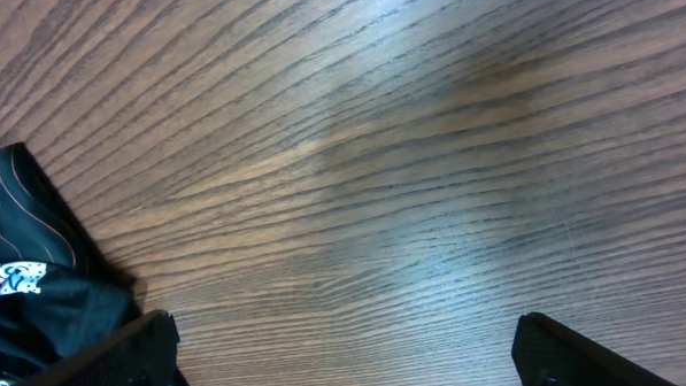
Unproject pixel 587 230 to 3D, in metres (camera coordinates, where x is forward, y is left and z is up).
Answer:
(0.157, -0.105, -0.016)

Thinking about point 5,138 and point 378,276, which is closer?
point 378,276

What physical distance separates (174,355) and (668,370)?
0.712 feet

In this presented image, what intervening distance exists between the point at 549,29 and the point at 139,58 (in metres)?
0.176

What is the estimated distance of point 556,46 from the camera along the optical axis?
13.4 centimetres

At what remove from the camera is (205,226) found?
20.7cm

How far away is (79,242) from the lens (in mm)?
228

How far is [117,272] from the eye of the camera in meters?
0.240

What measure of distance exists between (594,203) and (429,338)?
0.105 metres

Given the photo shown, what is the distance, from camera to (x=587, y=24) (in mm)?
129

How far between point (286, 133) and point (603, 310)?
0.168 m

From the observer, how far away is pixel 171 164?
196 millimetres

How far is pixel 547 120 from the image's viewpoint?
0.144m

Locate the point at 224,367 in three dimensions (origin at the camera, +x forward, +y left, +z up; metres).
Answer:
(0.252, 0.081, -0.119)

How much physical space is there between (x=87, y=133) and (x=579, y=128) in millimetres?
237

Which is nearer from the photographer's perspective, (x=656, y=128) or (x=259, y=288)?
(x=656, y=128)

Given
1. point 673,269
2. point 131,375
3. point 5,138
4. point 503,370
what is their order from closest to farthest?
point 131,375, point 673,269, point 503,370, point 5,138

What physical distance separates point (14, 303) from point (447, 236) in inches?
10.93

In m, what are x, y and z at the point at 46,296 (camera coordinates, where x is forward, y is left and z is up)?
(0.234, 0.188, -0.066)

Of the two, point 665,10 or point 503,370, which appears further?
point 503,370

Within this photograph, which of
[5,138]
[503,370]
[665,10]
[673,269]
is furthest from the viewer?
[5,138]

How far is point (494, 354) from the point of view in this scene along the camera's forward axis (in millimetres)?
195

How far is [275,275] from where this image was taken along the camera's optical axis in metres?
0.209
